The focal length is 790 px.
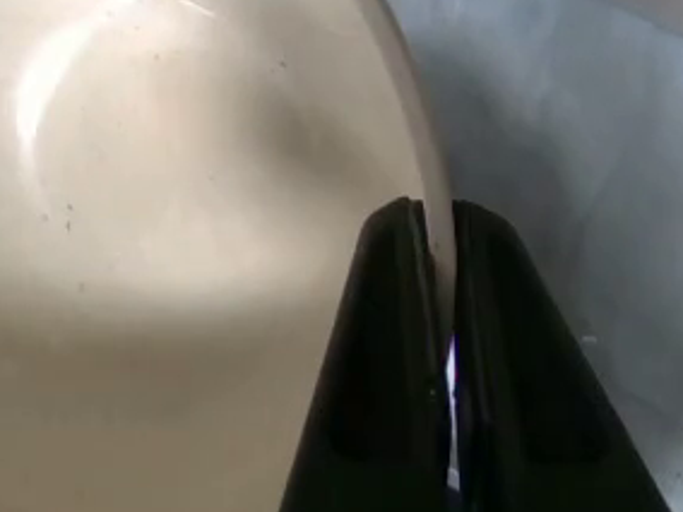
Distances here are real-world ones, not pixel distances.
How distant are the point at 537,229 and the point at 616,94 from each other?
12.0 centimetres

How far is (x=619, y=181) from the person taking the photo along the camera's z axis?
590 mm

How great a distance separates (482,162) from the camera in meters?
0.618

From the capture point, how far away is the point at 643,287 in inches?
23.44

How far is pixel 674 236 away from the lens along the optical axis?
583mm

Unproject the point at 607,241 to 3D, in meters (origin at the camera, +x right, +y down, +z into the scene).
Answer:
(0.207, -0.011, 0.599)

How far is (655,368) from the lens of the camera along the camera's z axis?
60.4cm

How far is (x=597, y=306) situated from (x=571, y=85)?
0.570 feet

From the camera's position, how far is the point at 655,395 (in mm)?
606

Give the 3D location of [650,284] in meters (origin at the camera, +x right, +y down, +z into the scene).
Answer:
(0.239, 0.022, 0.593)

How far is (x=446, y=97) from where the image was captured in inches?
24.73

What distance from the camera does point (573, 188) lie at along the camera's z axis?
0.601 meters

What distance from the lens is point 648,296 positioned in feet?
1.954

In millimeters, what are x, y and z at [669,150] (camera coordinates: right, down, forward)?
(247, -80, 575)
